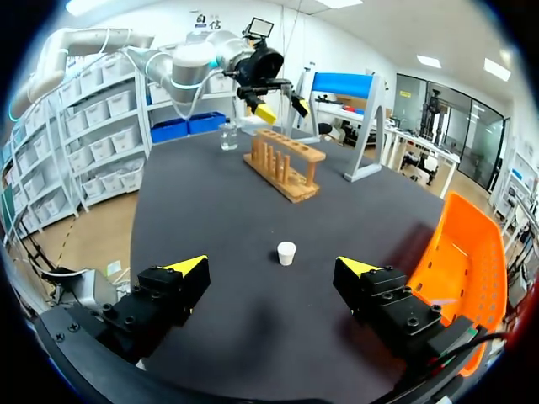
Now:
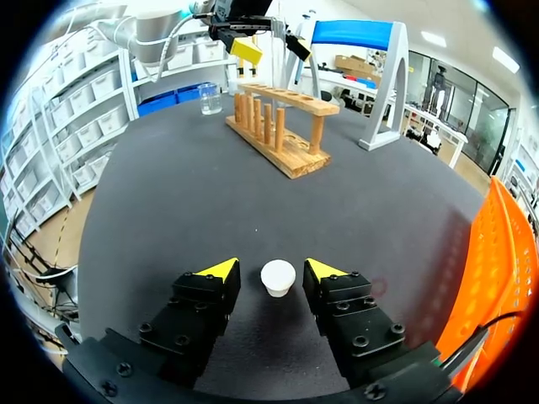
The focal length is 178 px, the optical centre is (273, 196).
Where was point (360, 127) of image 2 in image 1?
[346, 163]
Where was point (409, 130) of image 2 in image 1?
[406, 156]
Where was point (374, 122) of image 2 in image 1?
[355, 160]
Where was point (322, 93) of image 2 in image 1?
[323, 126]
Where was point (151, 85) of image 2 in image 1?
[163, 110]
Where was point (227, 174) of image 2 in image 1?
[250, 199]
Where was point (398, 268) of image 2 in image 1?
[362, 256]
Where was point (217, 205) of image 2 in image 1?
[246, 218]
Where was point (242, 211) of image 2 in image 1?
[262, 221]
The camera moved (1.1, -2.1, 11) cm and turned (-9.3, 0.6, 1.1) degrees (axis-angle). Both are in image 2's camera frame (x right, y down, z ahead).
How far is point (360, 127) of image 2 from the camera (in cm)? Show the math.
Same point in image 1: (346, 163)
Lens distortion: too large to triangulate
Depth ≈ 36.7 cm
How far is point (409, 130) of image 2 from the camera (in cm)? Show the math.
Same point in image 1: (406, 156)
Lens distortion: too large to triangulate
Depth ≈ 228.3 cm
